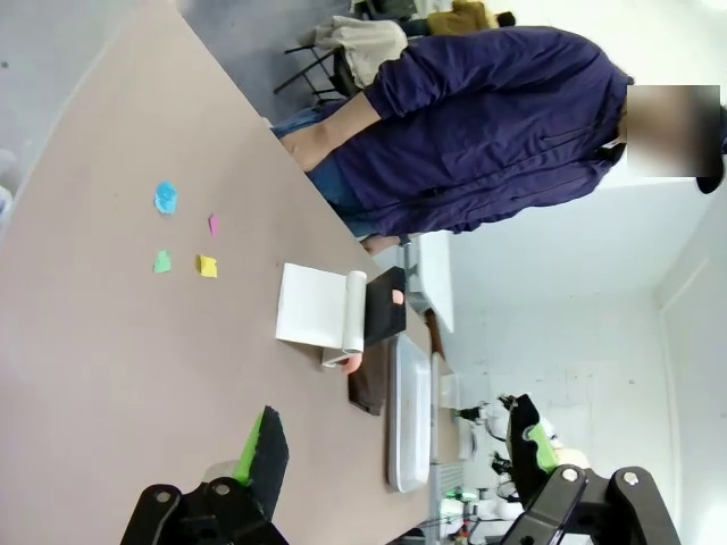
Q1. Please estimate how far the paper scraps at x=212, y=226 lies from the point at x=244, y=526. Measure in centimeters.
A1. around 37 centimetres

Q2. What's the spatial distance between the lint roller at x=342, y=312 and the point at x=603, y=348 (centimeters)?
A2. around 340 centimetres

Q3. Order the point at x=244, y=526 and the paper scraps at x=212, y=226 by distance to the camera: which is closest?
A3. the point at x=244, y=526

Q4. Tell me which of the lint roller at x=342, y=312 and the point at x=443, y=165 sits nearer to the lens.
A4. the lint roller at x=342, y=312

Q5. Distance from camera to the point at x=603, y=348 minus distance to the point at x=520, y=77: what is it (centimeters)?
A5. around 245 centimetres

